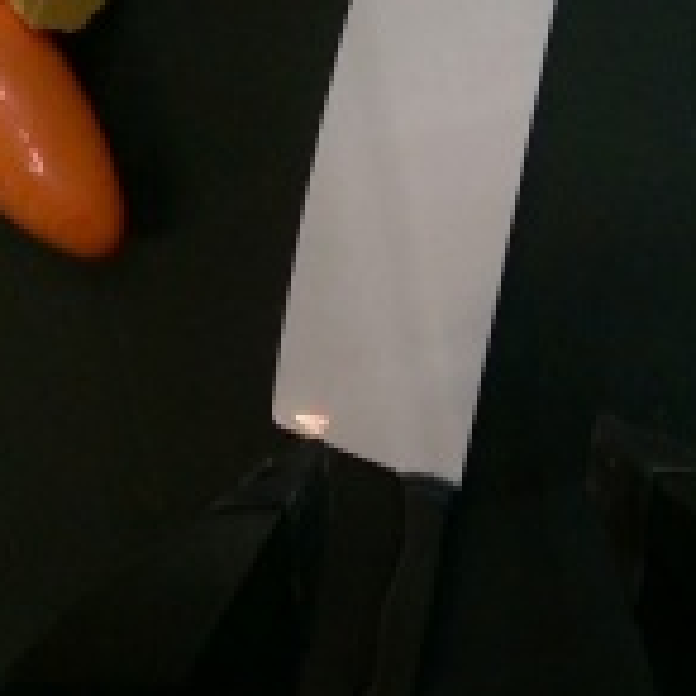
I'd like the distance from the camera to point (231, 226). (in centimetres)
approx. 19.2 centimeters
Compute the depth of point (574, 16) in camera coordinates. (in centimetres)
approx. 17.3 centimeters
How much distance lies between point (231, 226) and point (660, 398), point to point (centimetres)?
approx. 11.0 centimeters
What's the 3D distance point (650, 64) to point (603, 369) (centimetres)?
approx. 5.5 centimeters
